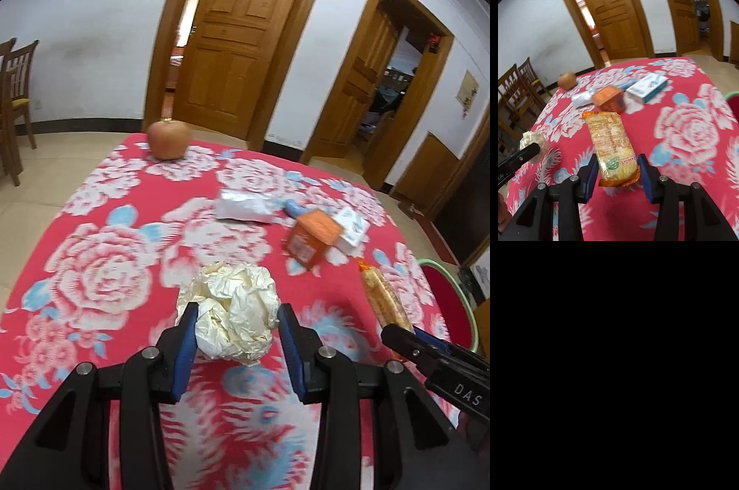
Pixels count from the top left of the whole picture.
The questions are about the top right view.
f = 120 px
Out of the snack wrapper near (612, 143) and the white-and-teal flat box near (647, 87), the one further from the camera is the white-and-teal flat box.
The depth of the orange carton near (610, 100) is 7.6in.
In reality, the snack wrapper near (612, 143) is 1.5in wide.
